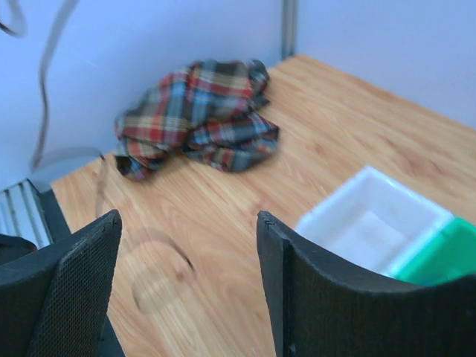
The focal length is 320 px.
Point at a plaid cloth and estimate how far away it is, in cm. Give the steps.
Position in the image: (195, 117)
Opposite edges: (114, 125), (256, 113)
Span in the image = sqrt((256 - 114)^2 + (125 - 113)^2) = 143 px
Actual span ≈ 27.7 cm
Distance = focal length * actual span / span in the image = 320 * 27.7 / 143 = 62.0 cm
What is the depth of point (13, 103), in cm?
58.1
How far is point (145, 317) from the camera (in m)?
0.446
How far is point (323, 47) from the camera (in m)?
0.780
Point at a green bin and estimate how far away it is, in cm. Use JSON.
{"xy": [462, 252], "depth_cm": 39.6}
